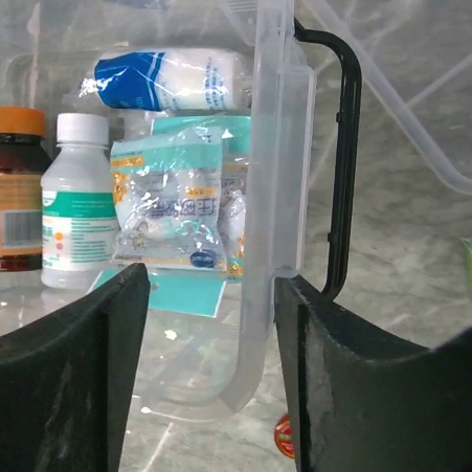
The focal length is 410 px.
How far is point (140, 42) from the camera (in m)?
0.255
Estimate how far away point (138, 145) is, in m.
0.225
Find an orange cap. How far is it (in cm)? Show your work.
Location: (10, 118)
Endpoints: (18, 133), (19, 106)
Size in pixels = √((19 − 18)² + (133 − 106)²) = 27 px
Actual size ≈ 1.6 cm
Depth = focal length × actual size / size in pixels = 410 × 1.6 / 27 = 24.3 cm
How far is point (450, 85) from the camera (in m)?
0.211
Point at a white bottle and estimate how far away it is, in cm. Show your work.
Location: (80, 225)
Endpoints: (80, 114), (80, 289)
Size in pixels = 289 − 114 = 175 px
Actual size ≈ 9.9 cm
Depth = focal length × actual size / size in pixels = 410 × 9.9 / 175 = 23.2 cm
